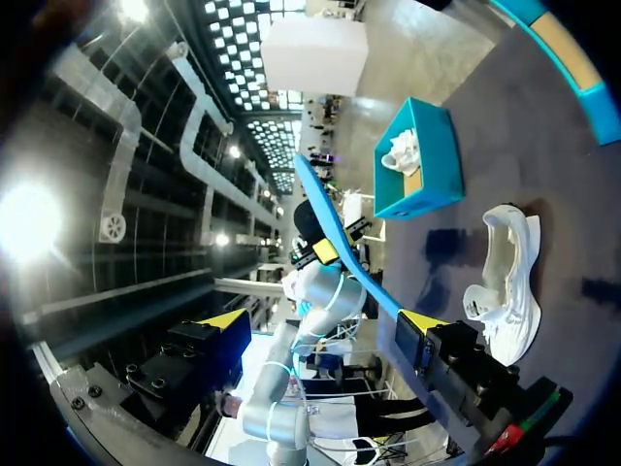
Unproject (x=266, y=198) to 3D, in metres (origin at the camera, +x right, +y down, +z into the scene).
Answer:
(-2.345, -1.632, 7.969)

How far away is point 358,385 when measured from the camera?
2.539 meters

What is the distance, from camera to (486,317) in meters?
0.202

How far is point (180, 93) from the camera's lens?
328.3cm

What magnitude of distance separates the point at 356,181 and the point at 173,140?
488.4 cm

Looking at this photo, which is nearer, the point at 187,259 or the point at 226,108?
the point at 187,259

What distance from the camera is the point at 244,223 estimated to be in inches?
307.56

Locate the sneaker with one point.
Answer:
(505, 277)

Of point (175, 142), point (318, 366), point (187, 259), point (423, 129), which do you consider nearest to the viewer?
point (423, 129)

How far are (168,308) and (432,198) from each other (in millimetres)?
5971

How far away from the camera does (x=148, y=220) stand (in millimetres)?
3500

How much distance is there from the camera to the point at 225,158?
21.433ft

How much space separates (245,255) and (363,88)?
709.9cm

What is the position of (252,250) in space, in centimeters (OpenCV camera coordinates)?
(-285.4, 49.0, 782.9)

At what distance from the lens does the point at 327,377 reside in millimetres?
2962

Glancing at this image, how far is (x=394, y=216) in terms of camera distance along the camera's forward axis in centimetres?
74.8

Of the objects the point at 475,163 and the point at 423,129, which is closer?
the point at 475,163

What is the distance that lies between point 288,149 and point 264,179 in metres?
1.568
